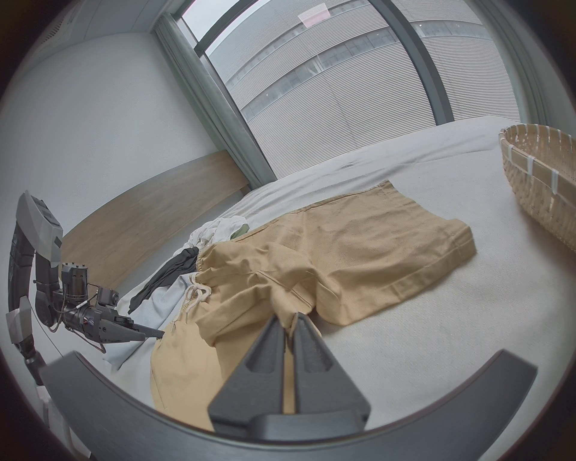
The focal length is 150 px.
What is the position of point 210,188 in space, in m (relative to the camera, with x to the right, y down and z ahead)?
(-0.583, -0.322, 1.070)

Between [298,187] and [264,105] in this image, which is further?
[264,105]

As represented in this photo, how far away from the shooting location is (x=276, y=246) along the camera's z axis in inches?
6.38

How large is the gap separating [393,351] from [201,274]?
30.9 cm

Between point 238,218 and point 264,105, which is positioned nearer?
point 238,218

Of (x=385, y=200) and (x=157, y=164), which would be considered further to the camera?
(x=157, y=164)

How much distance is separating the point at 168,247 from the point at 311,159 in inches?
45.71

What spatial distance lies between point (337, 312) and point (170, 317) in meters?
0.357

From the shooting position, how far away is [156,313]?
27.5 centimetres

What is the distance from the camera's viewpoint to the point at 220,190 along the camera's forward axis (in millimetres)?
1133

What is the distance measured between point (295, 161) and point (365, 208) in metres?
1.085

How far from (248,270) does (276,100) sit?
1.322 meters

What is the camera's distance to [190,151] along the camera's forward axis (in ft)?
3.378

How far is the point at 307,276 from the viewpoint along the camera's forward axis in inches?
4.77

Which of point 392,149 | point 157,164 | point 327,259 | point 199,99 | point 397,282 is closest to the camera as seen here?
point 397,282

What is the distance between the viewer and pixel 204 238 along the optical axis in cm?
48.6

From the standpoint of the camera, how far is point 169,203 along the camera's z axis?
819 millimetres

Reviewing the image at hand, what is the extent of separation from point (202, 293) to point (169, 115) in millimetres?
1485

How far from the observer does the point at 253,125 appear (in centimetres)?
115.3

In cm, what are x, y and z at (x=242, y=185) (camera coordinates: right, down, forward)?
(-40.3, -40.2, 131.2)

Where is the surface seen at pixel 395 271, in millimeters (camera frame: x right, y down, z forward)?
(95, 35, 117)

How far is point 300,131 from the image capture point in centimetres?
104.4

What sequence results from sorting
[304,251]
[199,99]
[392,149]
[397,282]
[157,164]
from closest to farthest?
[397,282]
[304,251]
[392,149]
[157,164]
[199,99]
